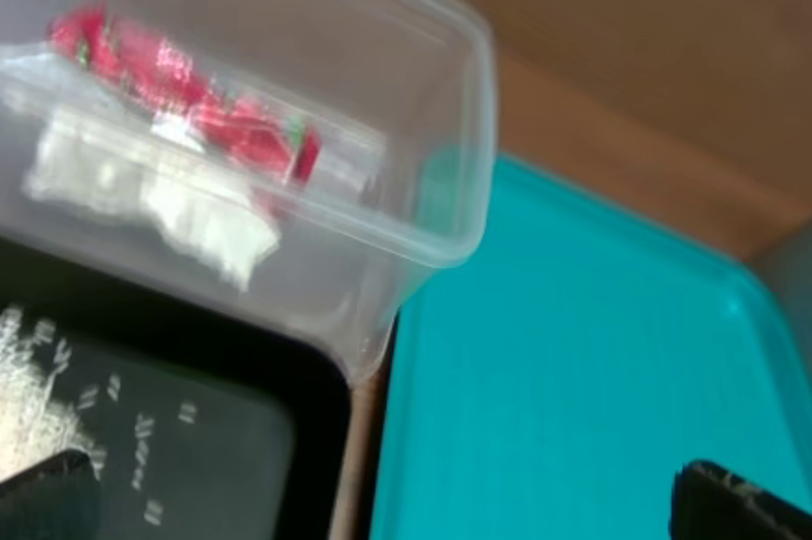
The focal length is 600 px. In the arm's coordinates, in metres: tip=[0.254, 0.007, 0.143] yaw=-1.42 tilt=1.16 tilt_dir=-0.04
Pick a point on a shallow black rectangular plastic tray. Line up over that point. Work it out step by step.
Shallow black rectangular plastic tray: at (245, 470)
Spot straight below the gripper: below the image
Error right in the image ≈ 0.007 m
Error up in the image ≈ 0.055 m
Image right, in the arm's axes = (cos(yaw), sin(yaw)) = (cos(-1.42), sin(-1.42)) = (0.150, -0.989)
Image up, in the arm's axes = (-sin(yaw), cos(yaw)) = (0.989, 0.150)
Move = error right × image right + error up × image up = 0.007 × (0.150, -0.989) + 0.055 × (0.989, 0.150) = (0.055, 0.001) m
Goal = tip + move = (0.254, 0.007) + (0.055, 0.001) = (0.309, 0.008) m
Length of the move = √(0.055² + 0.001²) = 0.055 m
Lined up before moving (within 0.02 m)? 0.055 ≥ 0.02, so no
